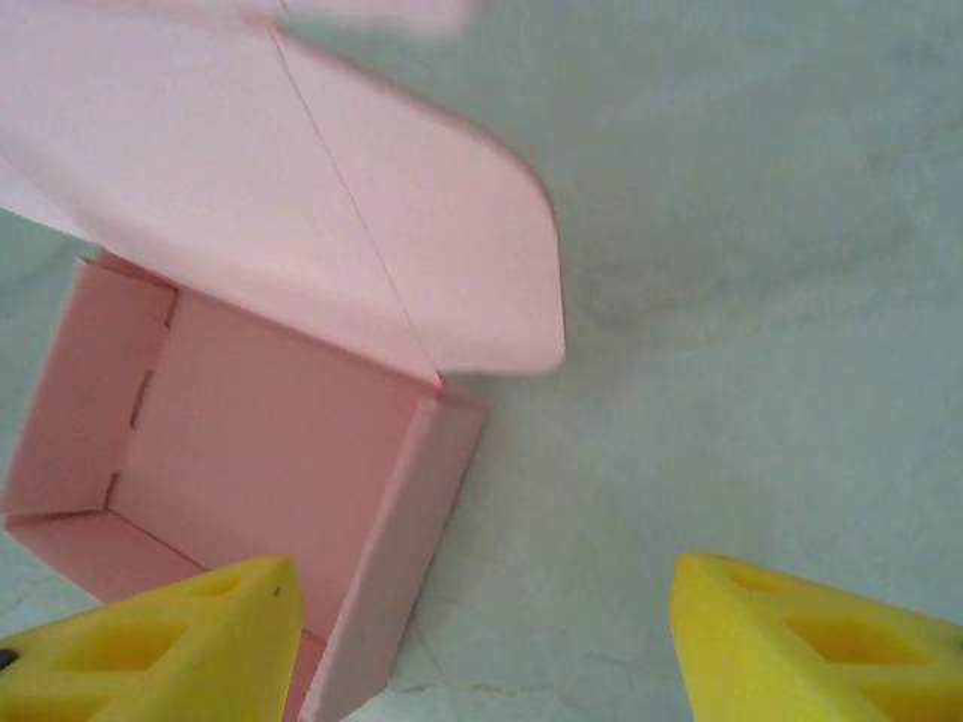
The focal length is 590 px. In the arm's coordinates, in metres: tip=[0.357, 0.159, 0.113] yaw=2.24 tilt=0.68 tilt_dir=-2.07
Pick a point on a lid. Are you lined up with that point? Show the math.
Lid: at (229, 158)
Spot straight below the gripper: (578, 522)
Error right in the image ≈ -0.048 m
Error up in the image ≈ 0.078 m
Image right, in the arm's axes = (cos(yaw), sin(yaw)) = (cos(2.24), sin(2.24)) = (-0.620, 0.784)
Image up, in the arm's axes = (-sin(yaw), cos(yaw)) = (-0.784, -0.620)
Move = error right × image right + error up × image up = -0.048 × (-0.620, 0.784) + 0.078 × (-0.784, -0.620) = (-0.031, -0.086) m
New position = tip + move = (0.357, 0.159) + (-0.031, -0.086) = (0.326, 0.073) m
Distance to move = √((-0.031)² + (-0.086)²) = 0.091 m
Lined up (within 0.02 m)? 0.091 ≥ 0.02, so no
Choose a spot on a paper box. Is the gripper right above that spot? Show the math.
Paper box: at (322, 247)
Spot straight below the gripper: (578, 522)
Error right in the image ≈ -0.040 m
Error up in the image ≈ 0.065 m
Image right, in the arm's axes = (cos(yaw), sin(yaw)) = (cos(2.24), sin(2.24)) = (-0.620, 0.784)
Image up, in the arm's axes = (-sin(yaw), cos(yaw)) = (-0.784, -0.620)
Move = error right × image right + error up × image up = -0.040 × (-0.620, 0.784) + 0.065 × (-0.784, -0.620) = (-0.026, -0.072) m
New position = tip + move = (0.357, 0.159) + (-0.026, -0.072) = (0.331, 0.087) m
Distance to move = √((-0.026)² + (-0.072)²) = 0.077 m
Lined up (within 0.02 m)? 0.077 ≥ 0.02, so no
